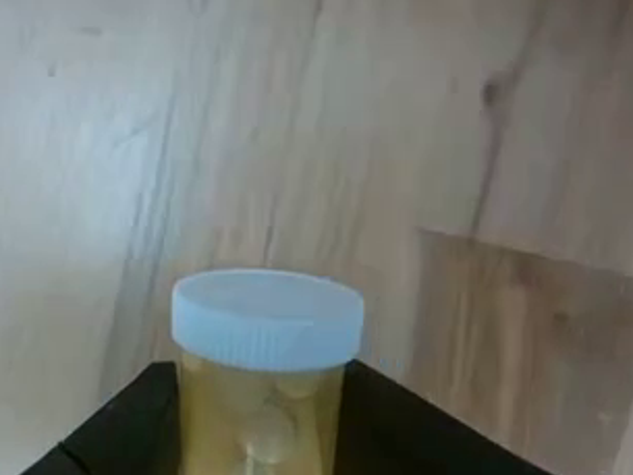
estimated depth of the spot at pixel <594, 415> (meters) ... 0.119
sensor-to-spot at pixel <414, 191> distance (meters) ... 0.114
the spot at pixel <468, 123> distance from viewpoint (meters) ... 0.114
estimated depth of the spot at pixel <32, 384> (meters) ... 0.110
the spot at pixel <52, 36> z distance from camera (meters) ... 0.107
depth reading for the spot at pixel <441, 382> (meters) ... 0.117
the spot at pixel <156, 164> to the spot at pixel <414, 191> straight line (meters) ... 0.042
